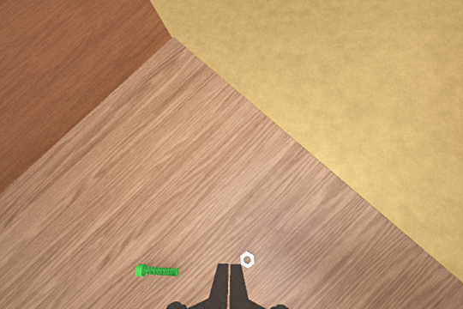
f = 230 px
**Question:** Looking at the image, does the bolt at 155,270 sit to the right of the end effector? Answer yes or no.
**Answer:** no

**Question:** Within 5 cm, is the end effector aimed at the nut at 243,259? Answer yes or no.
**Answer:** no

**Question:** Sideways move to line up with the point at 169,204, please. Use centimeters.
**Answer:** 11.2 cm to the left

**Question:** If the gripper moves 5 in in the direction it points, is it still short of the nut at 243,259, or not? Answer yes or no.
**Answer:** yes

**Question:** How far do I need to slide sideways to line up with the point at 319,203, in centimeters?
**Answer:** 14.0 cm to the right

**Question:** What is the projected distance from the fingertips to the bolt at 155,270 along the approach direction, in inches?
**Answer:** around 9.5 in

